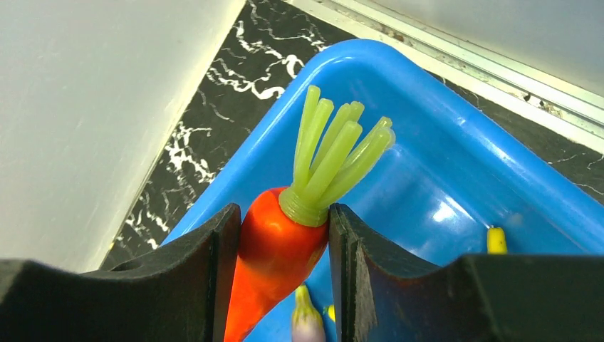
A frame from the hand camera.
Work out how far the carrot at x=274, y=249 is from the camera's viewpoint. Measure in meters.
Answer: approximately 0.131 m
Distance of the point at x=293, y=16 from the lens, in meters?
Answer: approximately 0.369 m
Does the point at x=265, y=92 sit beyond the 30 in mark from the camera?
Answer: no
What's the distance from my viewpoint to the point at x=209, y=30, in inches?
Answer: approximately 16.4 in
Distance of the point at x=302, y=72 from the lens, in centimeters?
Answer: approximately 20.2 cm
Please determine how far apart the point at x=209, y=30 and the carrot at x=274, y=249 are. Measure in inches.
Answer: approximately 15.1 in
